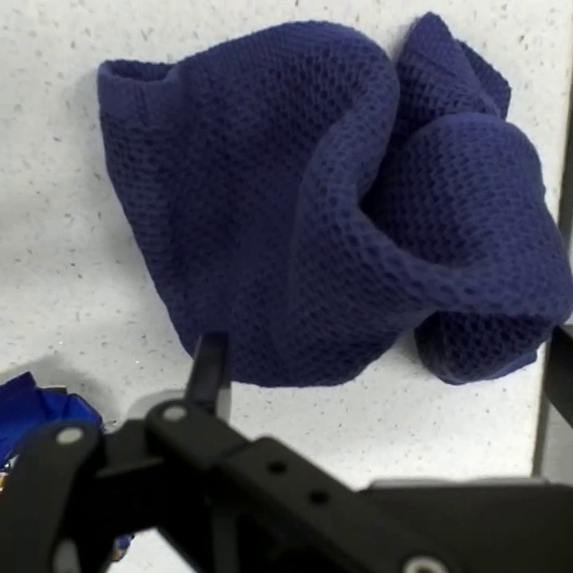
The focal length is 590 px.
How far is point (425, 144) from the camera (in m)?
0.22
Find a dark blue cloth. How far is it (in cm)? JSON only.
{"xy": [325, 169], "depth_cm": 17.8}
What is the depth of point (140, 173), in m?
0.23
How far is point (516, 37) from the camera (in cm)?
25.8
